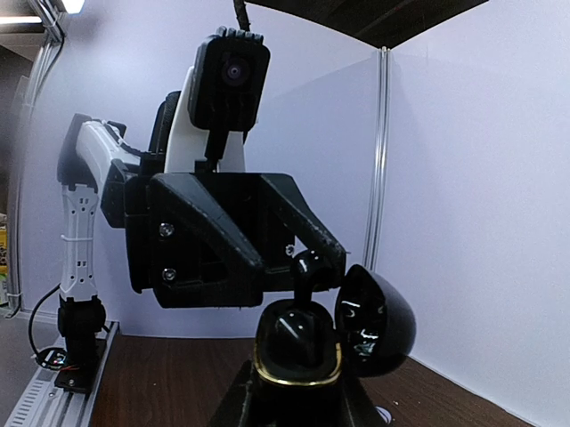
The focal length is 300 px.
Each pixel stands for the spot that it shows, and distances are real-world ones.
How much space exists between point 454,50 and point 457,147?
280 millimetres

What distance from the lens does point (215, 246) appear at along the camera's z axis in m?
0.110

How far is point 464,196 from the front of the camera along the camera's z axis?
62.9cm

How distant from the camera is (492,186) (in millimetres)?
559

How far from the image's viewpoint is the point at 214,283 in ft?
0.405

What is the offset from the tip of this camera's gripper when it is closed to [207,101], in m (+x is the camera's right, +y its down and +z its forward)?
(-0.044, -0.111, 0.053)

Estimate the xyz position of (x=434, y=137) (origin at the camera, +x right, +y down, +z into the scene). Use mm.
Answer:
(387, -198, 730)

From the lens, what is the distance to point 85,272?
0.425m

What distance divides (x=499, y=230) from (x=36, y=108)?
1.117 metres

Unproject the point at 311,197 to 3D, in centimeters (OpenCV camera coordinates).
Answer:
(6.1, -4.0, 84.6)

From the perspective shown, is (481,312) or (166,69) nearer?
(481,312)

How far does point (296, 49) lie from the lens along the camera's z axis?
802 mm

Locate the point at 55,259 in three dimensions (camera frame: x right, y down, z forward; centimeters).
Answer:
(-57.7, 11.8, 58.5)

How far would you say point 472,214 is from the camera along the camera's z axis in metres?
0.603

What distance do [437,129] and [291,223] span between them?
746 millimetres

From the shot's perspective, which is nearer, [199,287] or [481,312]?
[199,287]

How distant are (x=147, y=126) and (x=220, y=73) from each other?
62.5cm

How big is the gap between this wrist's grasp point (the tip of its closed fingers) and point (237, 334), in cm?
74.3

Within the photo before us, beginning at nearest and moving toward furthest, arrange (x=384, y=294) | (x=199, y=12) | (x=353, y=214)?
(x=384, y=294)
(x=199, y=12)
(x=353, y=214)

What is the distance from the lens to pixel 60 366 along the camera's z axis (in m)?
0.388

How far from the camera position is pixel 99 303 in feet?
1.454

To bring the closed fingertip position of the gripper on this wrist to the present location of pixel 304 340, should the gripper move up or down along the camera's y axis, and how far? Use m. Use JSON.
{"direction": "up", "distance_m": 0.023}

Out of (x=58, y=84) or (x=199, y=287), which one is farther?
(x=58, y=84)

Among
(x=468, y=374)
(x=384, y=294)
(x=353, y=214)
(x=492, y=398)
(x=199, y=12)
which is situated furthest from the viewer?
(x=353, y=214)

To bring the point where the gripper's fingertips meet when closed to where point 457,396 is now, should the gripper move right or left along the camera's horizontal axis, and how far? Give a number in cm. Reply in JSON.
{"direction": "right", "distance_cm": 34.4}

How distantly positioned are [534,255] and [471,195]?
212 mm

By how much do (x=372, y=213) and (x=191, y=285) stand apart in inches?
33.21
